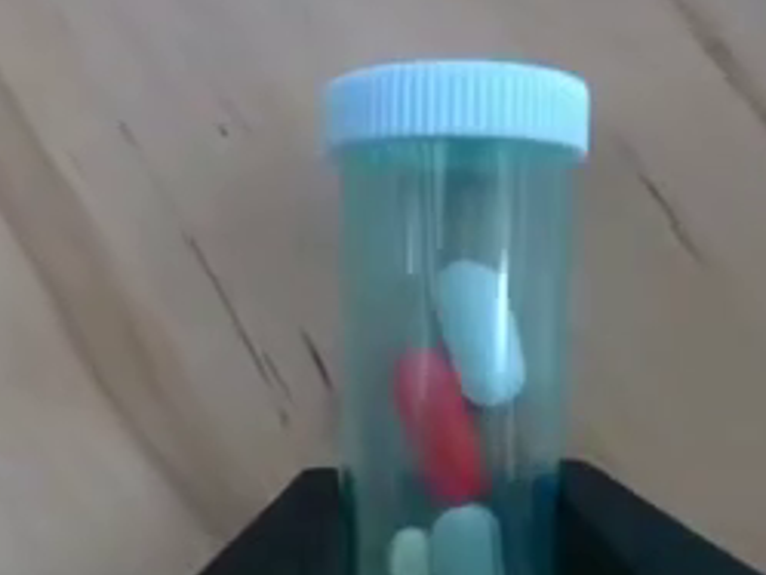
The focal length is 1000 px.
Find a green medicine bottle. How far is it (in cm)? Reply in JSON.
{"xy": [456, 136], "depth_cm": 8.9}
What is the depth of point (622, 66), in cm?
10.2
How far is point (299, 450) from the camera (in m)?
0.110
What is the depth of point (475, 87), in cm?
8.8
